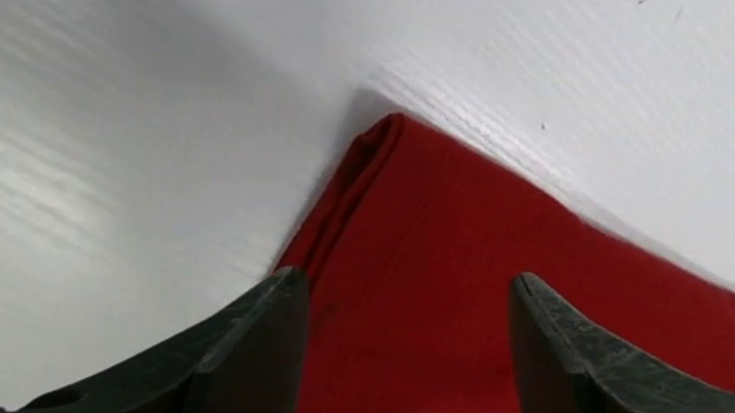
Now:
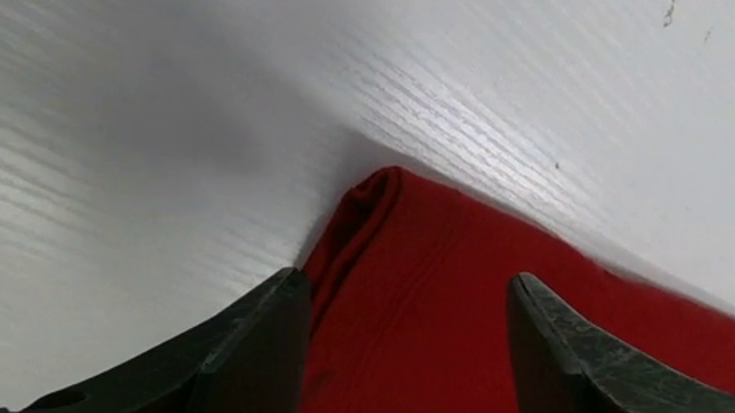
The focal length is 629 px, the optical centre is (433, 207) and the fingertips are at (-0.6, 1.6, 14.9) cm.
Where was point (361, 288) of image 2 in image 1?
[365, 226]
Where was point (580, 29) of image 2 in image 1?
[562, 3]
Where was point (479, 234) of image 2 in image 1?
[472, 181]
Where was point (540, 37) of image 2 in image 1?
[526, 8]
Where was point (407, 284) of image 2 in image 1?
[407, 223]
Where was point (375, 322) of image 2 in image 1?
[378, 258]
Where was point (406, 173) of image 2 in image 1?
[407, 120]
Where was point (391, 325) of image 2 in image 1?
[392, 261]
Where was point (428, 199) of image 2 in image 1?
[426, 144]
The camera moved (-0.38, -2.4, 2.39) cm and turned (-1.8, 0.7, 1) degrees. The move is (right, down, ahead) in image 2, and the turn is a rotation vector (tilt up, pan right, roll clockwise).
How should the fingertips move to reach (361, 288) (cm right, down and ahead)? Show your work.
Match in image 1: (365, 226)
Lens distortion: small
Corrected for the turn = (365, 226) rotated by (1.8, -0.7, -1) degrees = (357, 207)
Disparity in y = 207 - 288 = -81 px
Pixels from centre = 207 - 207 = 0 px
Depth = (focal length · move down - pixels from centre · move ahead) / disparity = (629 · (-2.4) - 0 · 2.39) / (-81) = (-1509.6 - 0) / (-81) = -1509.6 / (-81) = 18.6 cm
Right of the camera = (x - centre x) · depth / focal length = (361 - 433) · 18.6 / 629 = -2.1 cm
Down from the camera = (y - centre y) · depth / focal length = (288 - 207) · 18.6 / 629 = 2.4 cm
From the fingertips = (right, down, depth) - fingertips = (-2.1, 2.4, 18.6) - (-0.6, 1.6, 14.9) = (-1.5, 0.8, 3.7) cm
Between the fingers? no
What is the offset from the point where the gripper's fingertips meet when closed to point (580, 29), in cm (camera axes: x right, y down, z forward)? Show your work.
Match in image 1: (562, 3)
Lens distortion: small
Corrected for the turn = (562, 3) rotated by (1.8, -0.7, -1) degrees = (552, -21)
Disparity in y = -21 - 29 = -50 px
Pixels from centre = -21 - 207 = -228 px
Depth = (focal length · move down - pixels from centre · move ahead) / disparity = (629 · (-2.4) - (-228) · 2.39) / (-50) = (-1509.6 - (-544.92)) / (-50) = -964.68 / (-50) = 19.3 cm
Right of the camera = (x - centre x) · depth / focal length = (580 - 433) · 19.3 / 629 = 4.5 cm
Down from the camera = (y - centre y) · depth / focal length = (29 - 207) · 19.3 / 629 = -5.5 cm
From the fingertips = (right, down, depth) - fingertips = (4.5, -5.5, 19.3) - (-0.6, 1.6, 14.9) = (5.1, -7.1, 4.4) cm
Between the fingers? no
